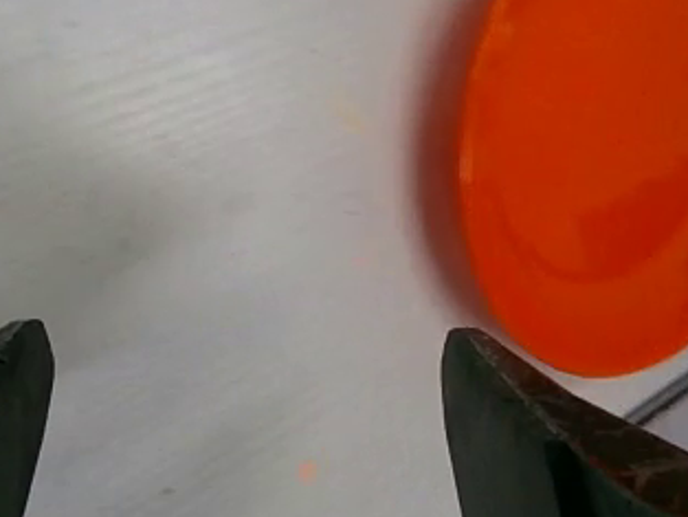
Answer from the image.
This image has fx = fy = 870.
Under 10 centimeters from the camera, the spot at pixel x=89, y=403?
no
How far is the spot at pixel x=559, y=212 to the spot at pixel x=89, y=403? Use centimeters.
14.2 centimeters
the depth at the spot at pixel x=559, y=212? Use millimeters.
254 millimeters
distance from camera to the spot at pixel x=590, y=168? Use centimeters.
25.7 centimeters
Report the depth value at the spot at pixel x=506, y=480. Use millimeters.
110 millimeters
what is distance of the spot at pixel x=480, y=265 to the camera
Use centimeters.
23.0 centimeters
